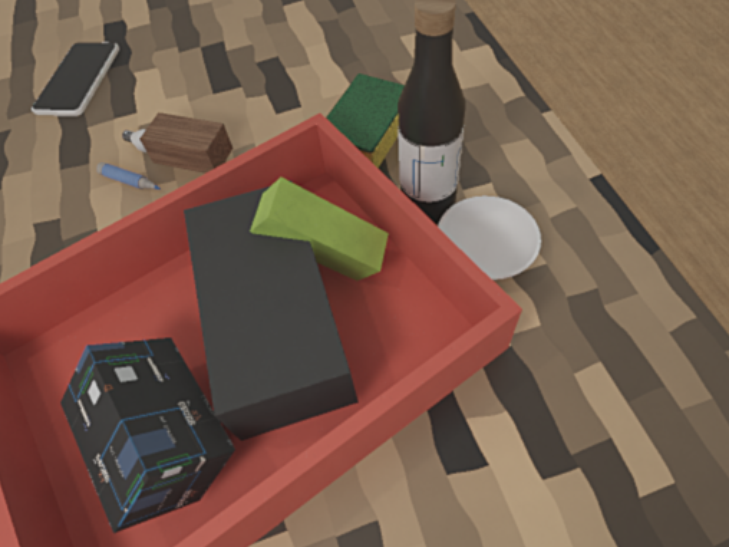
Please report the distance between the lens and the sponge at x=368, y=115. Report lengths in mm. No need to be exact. 609
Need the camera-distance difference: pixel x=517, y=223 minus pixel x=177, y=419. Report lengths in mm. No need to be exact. 143
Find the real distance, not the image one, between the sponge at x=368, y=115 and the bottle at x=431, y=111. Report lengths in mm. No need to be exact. 179
